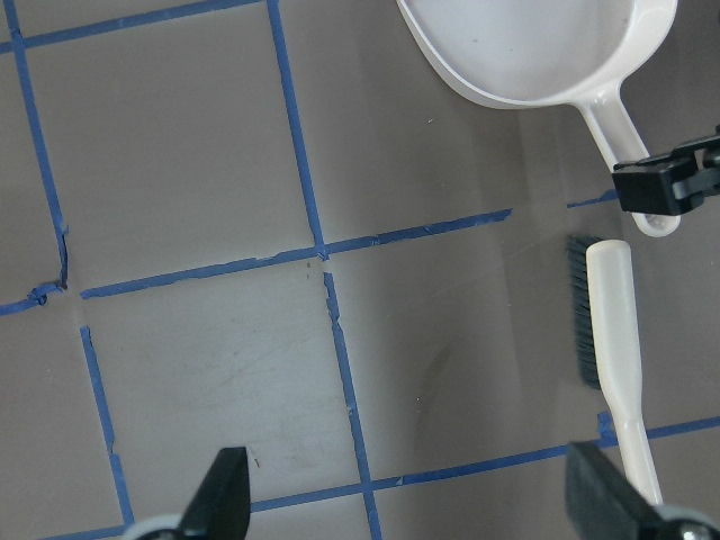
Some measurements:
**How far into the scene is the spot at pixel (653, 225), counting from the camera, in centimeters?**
39.7 cm from the camera.

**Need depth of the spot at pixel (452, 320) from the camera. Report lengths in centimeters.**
Estimated at 50.3 cm.

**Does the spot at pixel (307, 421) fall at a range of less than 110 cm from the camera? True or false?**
true

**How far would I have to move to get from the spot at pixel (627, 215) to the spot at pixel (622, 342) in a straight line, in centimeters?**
I'd say 12.2 cm.

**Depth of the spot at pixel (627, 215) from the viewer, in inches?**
Roughly 19.3 in from the viewpoint.

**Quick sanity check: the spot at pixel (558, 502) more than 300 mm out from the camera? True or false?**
true

